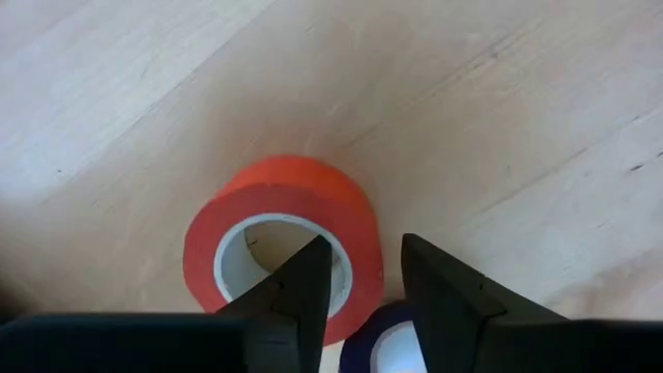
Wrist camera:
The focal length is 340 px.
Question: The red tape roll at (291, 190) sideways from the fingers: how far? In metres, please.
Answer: That's 0.022 metres left.

